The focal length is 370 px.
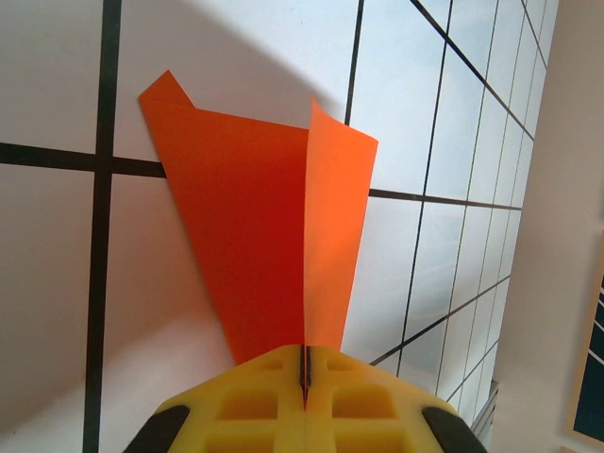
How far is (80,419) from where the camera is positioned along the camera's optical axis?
91mm

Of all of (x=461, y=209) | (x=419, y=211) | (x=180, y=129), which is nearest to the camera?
(x=180, y=129)

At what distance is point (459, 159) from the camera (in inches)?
11.21

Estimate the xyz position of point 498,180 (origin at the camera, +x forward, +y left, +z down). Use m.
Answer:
(0.401, -0.214, -0.052)

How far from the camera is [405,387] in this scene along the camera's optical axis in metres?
0.070

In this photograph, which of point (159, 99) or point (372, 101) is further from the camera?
point (372, 101)

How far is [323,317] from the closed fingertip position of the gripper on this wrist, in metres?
0.066

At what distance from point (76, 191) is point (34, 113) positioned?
1.7 cm

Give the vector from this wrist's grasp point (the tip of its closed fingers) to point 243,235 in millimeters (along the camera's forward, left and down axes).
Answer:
(23, 19, -32)

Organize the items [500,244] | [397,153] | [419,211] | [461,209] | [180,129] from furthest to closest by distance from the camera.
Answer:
1. [500,244]
2. [461,209]
3. [419,211]
4. [397,153]
5. [180,129]

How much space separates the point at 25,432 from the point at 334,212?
0.375 feet

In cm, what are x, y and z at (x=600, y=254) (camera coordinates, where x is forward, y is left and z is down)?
(54.9, -44.6, 3.8)

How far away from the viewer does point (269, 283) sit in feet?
0.418

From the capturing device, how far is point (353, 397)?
0.235 ft

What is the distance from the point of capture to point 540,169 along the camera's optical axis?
0.582 meters

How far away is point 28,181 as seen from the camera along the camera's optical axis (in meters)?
0.076

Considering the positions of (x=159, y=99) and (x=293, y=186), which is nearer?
(x=159, y=99)

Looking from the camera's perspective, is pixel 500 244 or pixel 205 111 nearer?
pixel 205 111

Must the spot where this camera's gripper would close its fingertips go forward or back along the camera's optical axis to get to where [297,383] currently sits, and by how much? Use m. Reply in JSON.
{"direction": "back", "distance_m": 0.022}

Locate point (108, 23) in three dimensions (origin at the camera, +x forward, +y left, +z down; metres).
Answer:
(0.082, 0.043, -0.046)

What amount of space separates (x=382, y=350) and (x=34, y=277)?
196mm

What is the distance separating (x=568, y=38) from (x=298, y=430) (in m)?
0.717

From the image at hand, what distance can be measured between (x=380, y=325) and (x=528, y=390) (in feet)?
1.809

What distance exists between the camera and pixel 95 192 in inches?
3.38

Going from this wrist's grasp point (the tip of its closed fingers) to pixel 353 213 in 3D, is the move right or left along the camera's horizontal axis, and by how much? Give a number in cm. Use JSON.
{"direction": "right", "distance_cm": 2.2}

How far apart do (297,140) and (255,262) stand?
0.144ft

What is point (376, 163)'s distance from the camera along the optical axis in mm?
186
